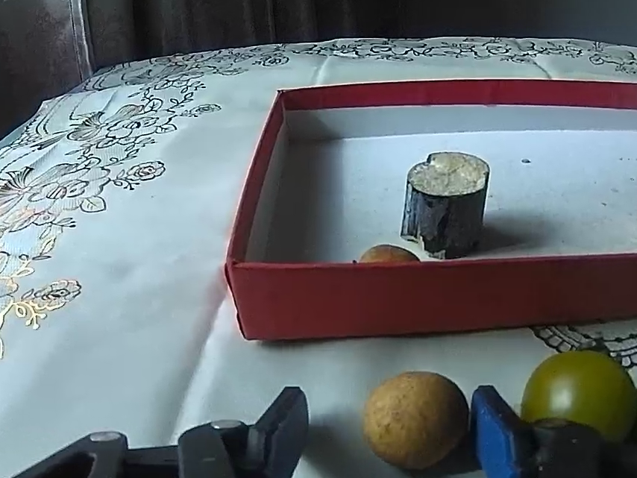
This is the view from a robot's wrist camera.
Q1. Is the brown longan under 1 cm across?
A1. no

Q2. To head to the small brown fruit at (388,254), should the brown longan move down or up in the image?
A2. up

